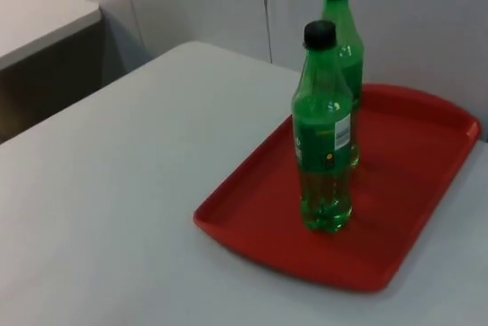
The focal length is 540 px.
(1) Is it the red tray or the bottle located at x=322, y=104 that's closer to the camera?
(A) the red tray (B) the bottle
Solution: B
(2) What width must the gripper clear to close on the bottle located at x=322, y=104?
(A) 0.029 m (B) 0.057 m
Solution: B
